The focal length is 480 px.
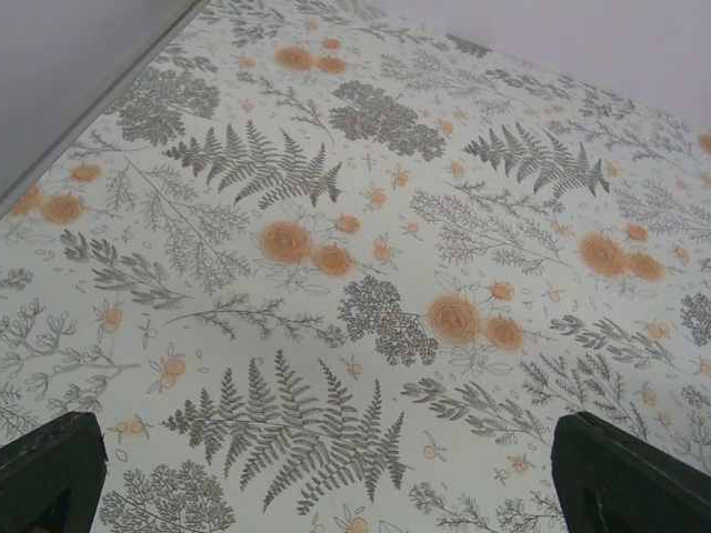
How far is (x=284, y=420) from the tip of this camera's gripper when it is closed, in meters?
0.231

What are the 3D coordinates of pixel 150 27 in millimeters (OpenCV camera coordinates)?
(-234, -273, 529)

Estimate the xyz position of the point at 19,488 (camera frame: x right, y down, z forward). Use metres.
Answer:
(-0.050, 0.033, 0.068)

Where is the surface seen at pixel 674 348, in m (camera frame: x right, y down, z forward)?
(0.263, 0.068, 0.415)

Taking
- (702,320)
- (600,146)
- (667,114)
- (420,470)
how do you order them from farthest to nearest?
1. (667,114)
2. (600,146)
3. (702,320)
4. (420,470)

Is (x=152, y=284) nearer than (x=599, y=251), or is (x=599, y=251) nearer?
(x=152, y=284)

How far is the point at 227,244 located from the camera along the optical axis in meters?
0.372

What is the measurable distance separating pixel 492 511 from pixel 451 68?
457 mm

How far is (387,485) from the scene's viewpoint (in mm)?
307

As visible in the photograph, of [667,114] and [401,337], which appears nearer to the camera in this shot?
[401,337]

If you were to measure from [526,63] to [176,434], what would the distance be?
0.562 metres

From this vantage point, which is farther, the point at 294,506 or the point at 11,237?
the point at 11,237

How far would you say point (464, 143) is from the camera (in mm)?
495

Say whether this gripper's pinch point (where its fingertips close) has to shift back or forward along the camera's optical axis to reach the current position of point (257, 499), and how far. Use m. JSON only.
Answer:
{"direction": "forward", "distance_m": 0.190}

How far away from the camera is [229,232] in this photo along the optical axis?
14.91 inches

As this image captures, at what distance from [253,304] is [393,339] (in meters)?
0.107

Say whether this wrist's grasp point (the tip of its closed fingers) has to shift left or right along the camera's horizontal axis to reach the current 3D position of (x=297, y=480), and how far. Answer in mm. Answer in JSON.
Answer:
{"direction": "left", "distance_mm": 31}

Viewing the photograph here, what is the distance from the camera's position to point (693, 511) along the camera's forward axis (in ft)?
0.206

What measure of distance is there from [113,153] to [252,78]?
16.3 cm

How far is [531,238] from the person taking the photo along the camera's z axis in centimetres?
44.5

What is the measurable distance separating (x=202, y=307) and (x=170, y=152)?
0.504 ft

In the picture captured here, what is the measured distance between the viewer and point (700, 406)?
1.280 ft

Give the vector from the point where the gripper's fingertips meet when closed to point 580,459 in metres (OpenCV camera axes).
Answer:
(0.045, 0.000, -0.007)

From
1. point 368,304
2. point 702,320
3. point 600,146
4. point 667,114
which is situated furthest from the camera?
point 667,114

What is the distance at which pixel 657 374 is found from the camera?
398 millimetres

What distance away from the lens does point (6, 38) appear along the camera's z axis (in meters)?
0.355

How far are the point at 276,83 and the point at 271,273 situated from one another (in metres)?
0.224
